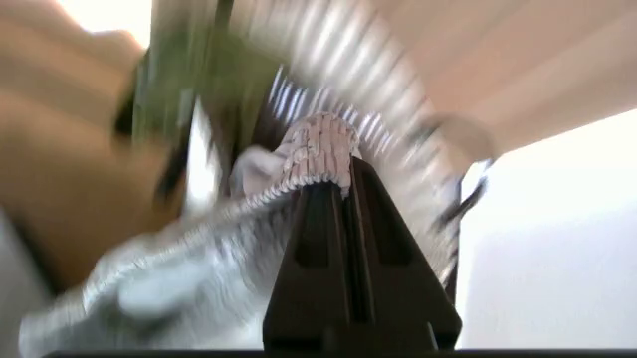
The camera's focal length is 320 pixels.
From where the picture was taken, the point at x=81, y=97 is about 64.4 centimetres away.
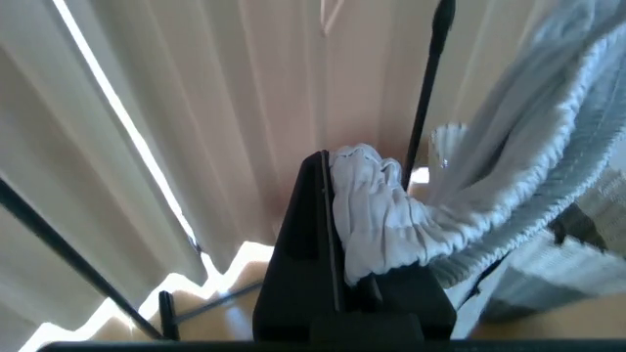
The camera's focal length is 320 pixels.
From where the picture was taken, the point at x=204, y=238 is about 93.3 centimetres away.
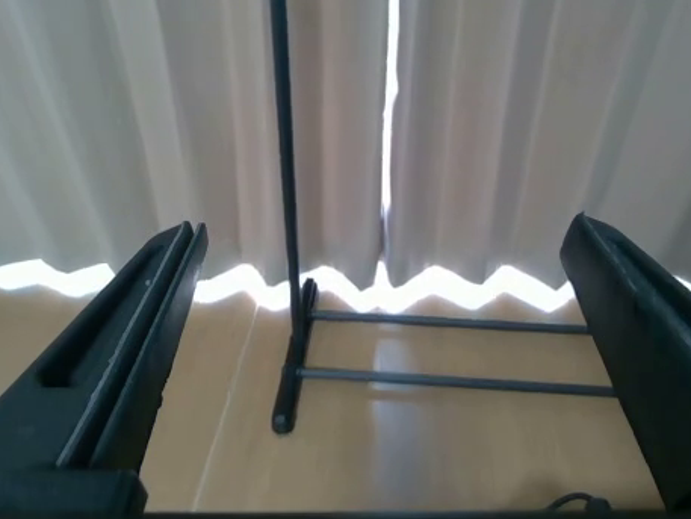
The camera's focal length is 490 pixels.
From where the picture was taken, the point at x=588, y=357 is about 99.9 centimetres away.
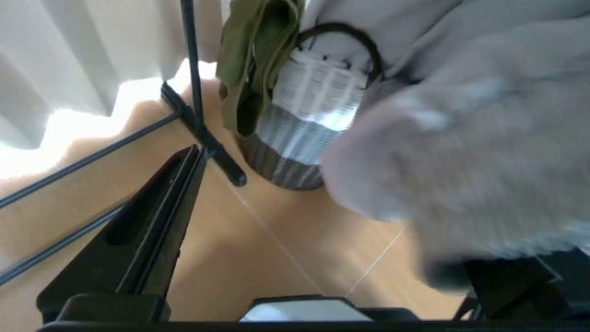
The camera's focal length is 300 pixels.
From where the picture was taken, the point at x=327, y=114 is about 55.5 centimetres away.
